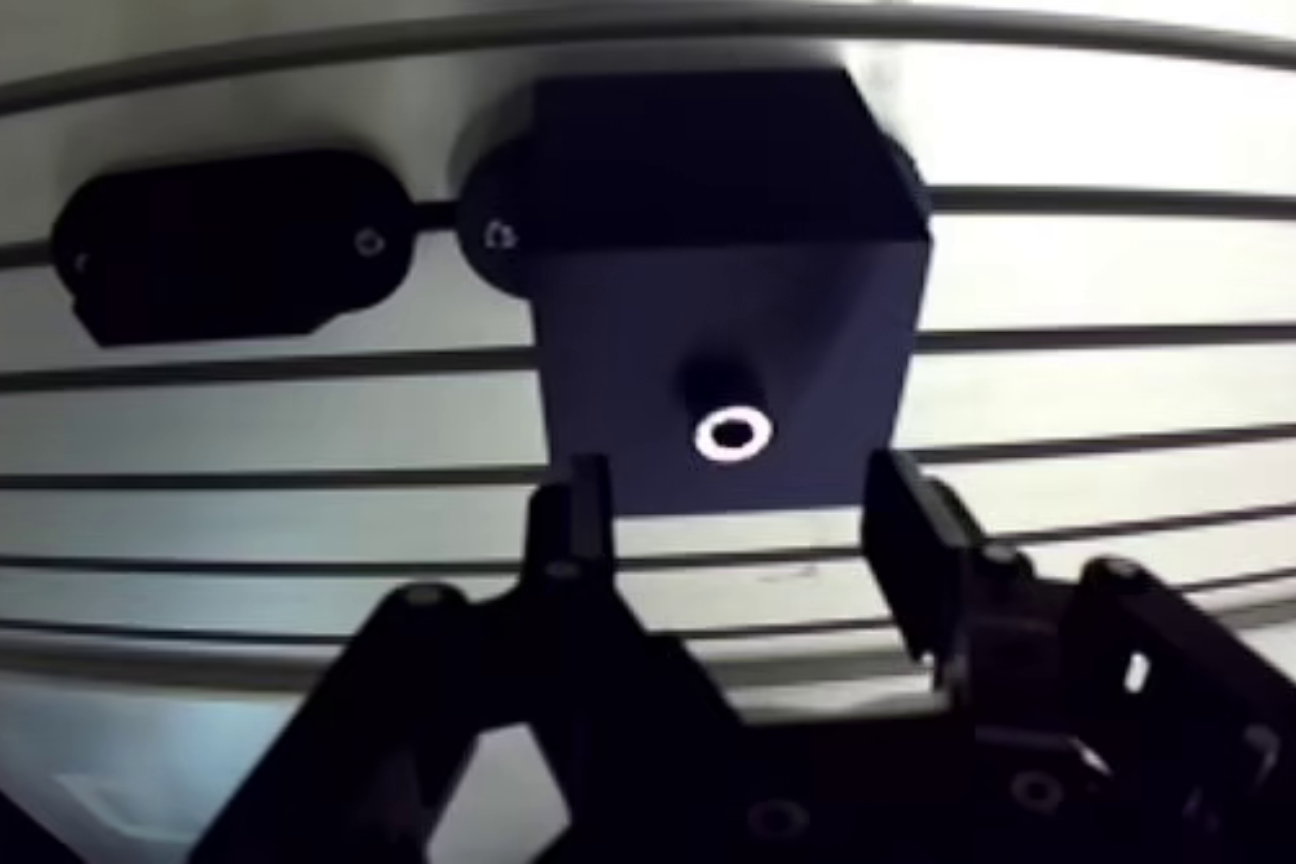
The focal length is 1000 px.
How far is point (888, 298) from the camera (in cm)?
17.9
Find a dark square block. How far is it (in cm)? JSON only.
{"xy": [730, 205], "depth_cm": 18.1}
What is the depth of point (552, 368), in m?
0.192
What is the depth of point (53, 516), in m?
0.343
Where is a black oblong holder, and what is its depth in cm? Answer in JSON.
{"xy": [226, 247], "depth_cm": 24.0}
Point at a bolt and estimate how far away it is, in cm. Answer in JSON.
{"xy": [730, 420], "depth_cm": 19.5}
